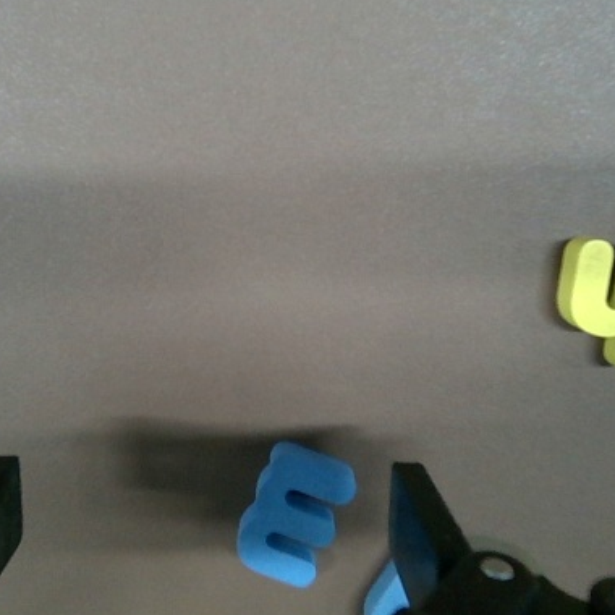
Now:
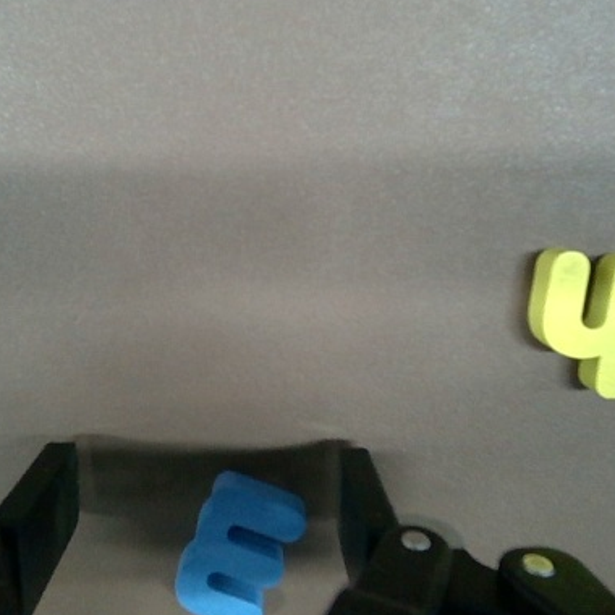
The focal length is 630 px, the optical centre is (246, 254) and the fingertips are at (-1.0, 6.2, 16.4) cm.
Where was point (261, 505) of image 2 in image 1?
[314, 471]
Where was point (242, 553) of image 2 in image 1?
[298, 515]
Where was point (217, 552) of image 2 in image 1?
[275, 514]
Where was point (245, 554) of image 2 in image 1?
[300, 516]
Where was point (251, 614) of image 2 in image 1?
[305, 571]
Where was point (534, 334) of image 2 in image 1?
[563, 315]
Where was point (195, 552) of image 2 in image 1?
[254, 514]
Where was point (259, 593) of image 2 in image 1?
[312, 552]
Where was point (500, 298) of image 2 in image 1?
[531, 283]
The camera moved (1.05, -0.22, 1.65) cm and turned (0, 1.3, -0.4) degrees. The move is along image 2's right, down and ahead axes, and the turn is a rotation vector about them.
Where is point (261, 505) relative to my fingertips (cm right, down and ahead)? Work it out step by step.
Match in image 1: (314, 471)
Lens distortion: small
Without the rotation = (314, 471) rotated by (0, -1.3, 0.4) degrees = (298, 471)
Shift in x = 298 - 261 = 37 px
Pixels from centre = 298 - 246 = 52 px
Depth = (focal length * move right - pixels from centre * move ahead) / shift = (630 * 1.05 - 52 * 1.65) / 37 = (661.5 - 85.8) / 37 = 575.7 / 37 = 15.6 cm
Right of the camera = (x - centre x) * depth / focal length = (261 - 246) * 15.6 / 630 = 0.4 cm
Down from the camera = (y - centre y) * depth / focal length = (505 - 254) * 15.6 / 630 = 6.2 cm
From the fingertips = (right, down, depth) - fingertips = (0.4, 6.2, 15.6) - (-1.0, 6.2, 16.4) = (1.4, 0.0, -0.8) cm
Is that point where the fingertips would close? yes
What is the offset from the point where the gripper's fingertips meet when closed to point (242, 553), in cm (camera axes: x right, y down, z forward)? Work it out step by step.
Match in image 1: (298, 515)
Lens distortion: small
Without the rotation = (298, 515) rotated by (0, -1.3, 0.4) degrees = (282, 515)
Shift in x = 282 - 242 = 40 px
Pixels from centre = 282 - 246 = 36 px
Depth = (focal length * move right - pixels from centre * move ahead) / shift = (630 * 1.05 - 36 * 1.65) / 40 = (661.5 - 59.4) / 40 = 602.1 / 40 = 15.1 cm
Right of the camera = (x - centre x) * depth / focal length = (242 - 246) * 15.1 / 630 = -0.1 cm
Down from the camera = (y - centre y) * depth / focal length = (553 - 254) * 15.1 / 630 = 7.2 cm
From the fingertips = (right, down, depth) - fingertips = (-0.1, 7.2, 15.1) - (-1.0, 6.2, 16.4) = (0.9, 1.0, -1.3) cm
Is that point where the fingertips would close? yes
